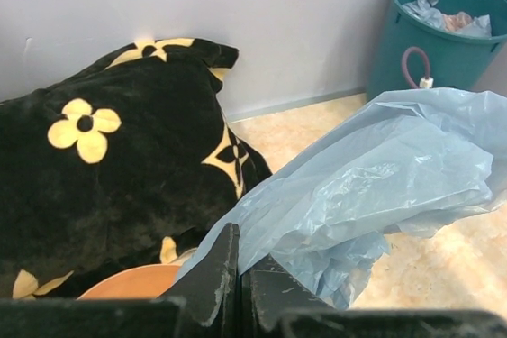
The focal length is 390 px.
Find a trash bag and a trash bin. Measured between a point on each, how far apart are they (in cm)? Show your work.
Trash bag: at (426, 160), depth ≈ 13.2 cm
Trash bin: at (460, 54), depth ≈ 69.6 cm
Gap across the image ≈ 40.0 cm
Depth gap = 69.6 − 13.2 = 56.4 cm
Distance = √(gap across the image² + depth gap²) = √(40.0² + 56.4²) = 69.1 cm
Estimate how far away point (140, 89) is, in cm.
61.5
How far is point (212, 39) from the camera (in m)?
0.762
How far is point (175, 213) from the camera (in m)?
0.642
